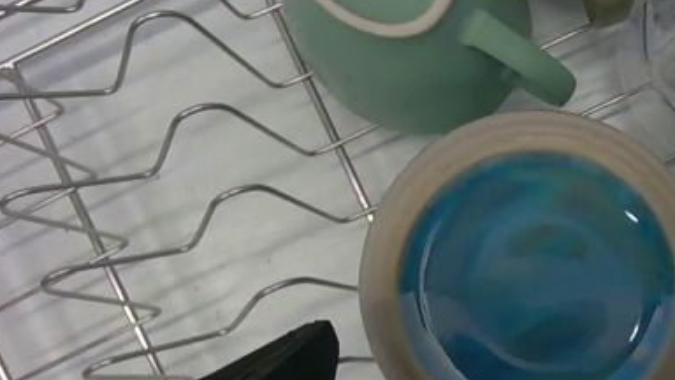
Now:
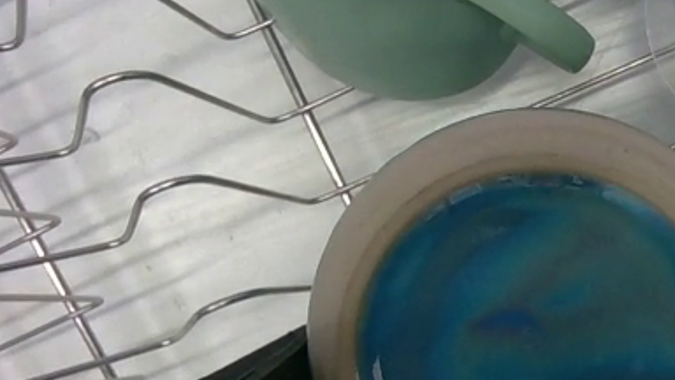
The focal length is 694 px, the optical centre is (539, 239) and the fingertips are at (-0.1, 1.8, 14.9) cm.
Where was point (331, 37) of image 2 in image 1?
[364, 78]
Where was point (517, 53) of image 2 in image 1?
[514, 95]
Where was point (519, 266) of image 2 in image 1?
[518, 219]
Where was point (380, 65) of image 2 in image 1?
[402, 103]
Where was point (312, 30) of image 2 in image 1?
[349, 73]
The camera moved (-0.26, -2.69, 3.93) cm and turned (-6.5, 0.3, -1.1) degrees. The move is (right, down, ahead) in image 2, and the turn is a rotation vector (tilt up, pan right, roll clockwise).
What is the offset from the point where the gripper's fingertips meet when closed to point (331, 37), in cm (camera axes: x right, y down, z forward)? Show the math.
In image 1: (364, 78)
Lens distortion: small
Without the rotation = (364, 78) rotated by (6.5, -0.3, 1.1) degrees = (358, -11)
Parallax in y = -11 - 37 = -48 px
Pixels from centre = -11 - 239 = -250 px
Depth = (focal length × move down - pixels from centre × move ahead) / parallax = (694 × (-2.69) - (-250) × 3.93) / (-48) = (-1866.86 - (-982.5)) / (-48) = -884.36 / (-48) = 18.4 cm
Right of the camera = (x - centre x) × depth / focal length = (331 - 539) × 18.4 / 694 = -5.5 cm
Down from the camera = (y - centre y) × depth / focal length = (37 - 239) × 18.4 / 694 = -5.4 cm
From the fingertips = (right, down, depth) - fingertips = (-5.5, -5.4, 18.4) - (-0.1, 1.8, 14.9) = (-5.4, -7.2, 3.5) cm
Is that point where the fingertips would close? no
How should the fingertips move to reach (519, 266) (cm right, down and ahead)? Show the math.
In image 1: (518, 219)
Lens distortion: small
Without the rotation = (518, 219) rotated by (6.5, -0.3, 1.1) degrees = (515, 139)
Parallax in y = 139 - 266 = -127 px
Pixels from centre = 139 - 239 = -100 px
Depth = (focal length × move down - pixels from centre × move ahead) / parallax = (694 × (-2.69) - (-100) × 3.93) / (-127) = (-1866.86 - (-393)) / (-127) = -1473.86 / (-127) = 11.6 cm
Right of the camera = (x - centre x) × depth / focal length = (519 - 539) × 11.6 / 694 = -0.3 cm
Down from the camera = (y - centre y) × depth / focal length = (266 - 239) × 11.6 / 694 = 0.5 cm
From the fingertips = (right, down, depth) - fingertips = (-0.3, 0.5, 11.6) - (-0.1, 1.8, 14.9) = (-0.2, -1.3, -3.3) cm
Is that point where the fingertips would close? no
